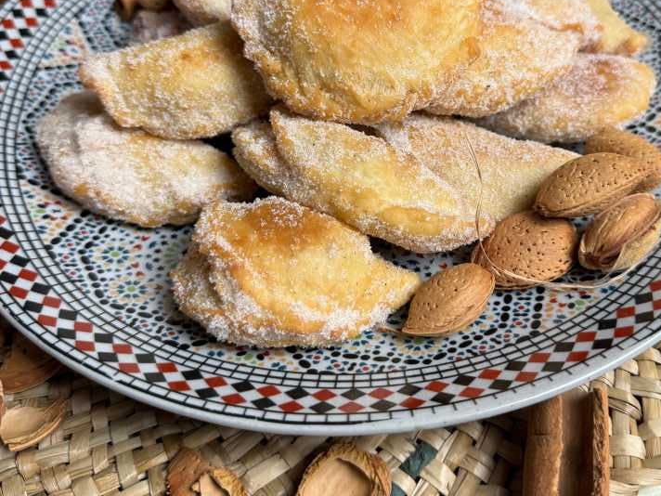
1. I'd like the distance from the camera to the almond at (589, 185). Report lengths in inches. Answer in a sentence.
The picture puts the almond at (589, 185) at a depth of 14.2in.
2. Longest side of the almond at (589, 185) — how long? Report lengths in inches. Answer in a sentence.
The estimated length of the almond at (589, 185) is 1.4in.
